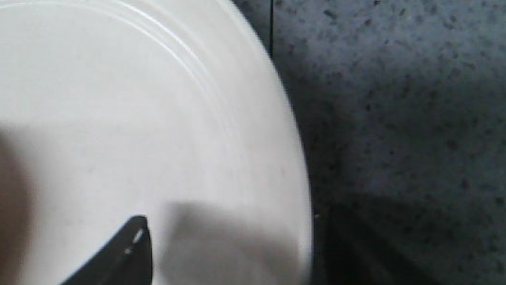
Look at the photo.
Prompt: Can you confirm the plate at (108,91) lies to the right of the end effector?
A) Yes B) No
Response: B

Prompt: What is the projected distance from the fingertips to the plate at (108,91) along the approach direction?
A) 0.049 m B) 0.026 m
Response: A

